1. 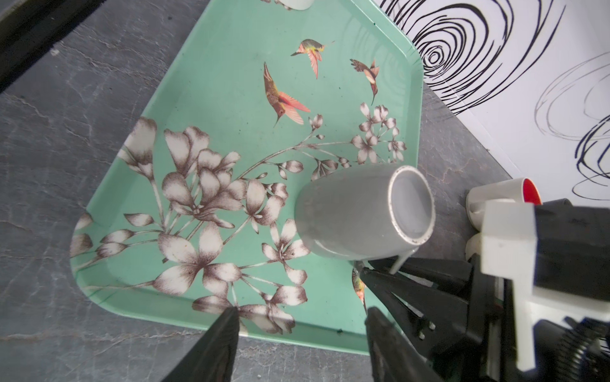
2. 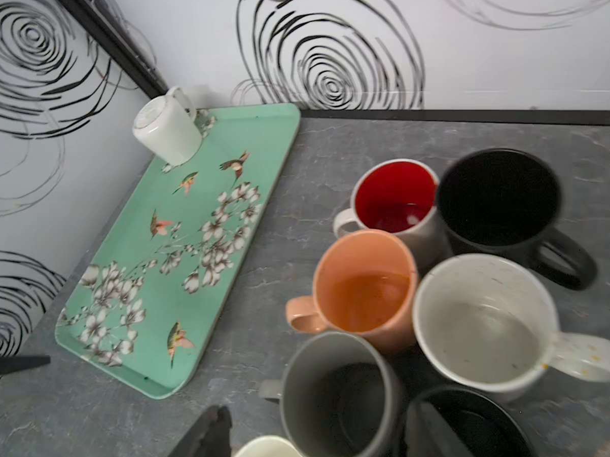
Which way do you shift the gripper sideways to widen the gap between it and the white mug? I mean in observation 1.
left
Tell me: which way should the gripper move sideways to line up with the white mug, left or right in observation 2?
right
